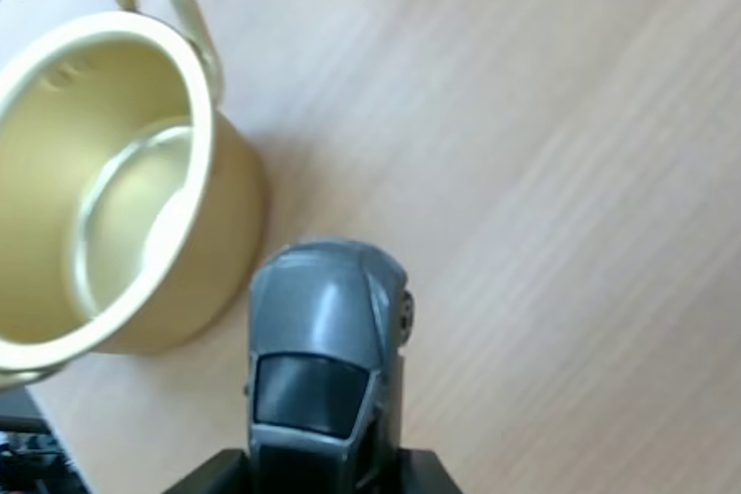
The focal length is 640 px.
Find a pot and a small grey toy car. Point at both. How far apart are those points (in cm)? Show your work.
Pot: pixel (100, 207), depth ≈ 35.2 cm
Small grey toy car: pixel (331, 306), depth ≈ 10.2 cm
Gap in the image plane ≈ 16.3 cm
Depth gap = 35.2 − 10.2 = 25.0 cm
Straight-line distance = √(gap in the image plane² + depth gap²) = √(16.3² + 25.0²) = 29.8 cm
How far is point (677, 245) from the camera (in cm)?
23.6
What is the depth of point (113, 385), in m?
0.327
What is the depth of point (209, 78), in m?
0.268
